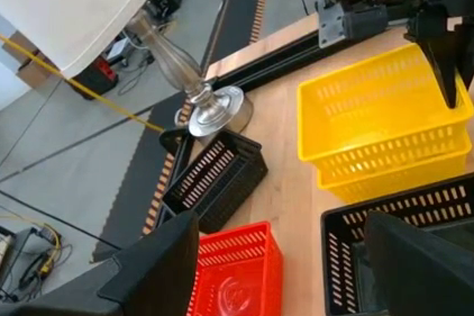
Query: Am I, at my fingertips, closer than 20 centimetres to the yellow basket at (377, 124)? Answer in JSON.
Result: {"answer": false}
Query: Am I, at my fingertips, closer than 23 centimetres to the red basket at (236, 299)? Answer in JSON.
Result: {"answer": false}
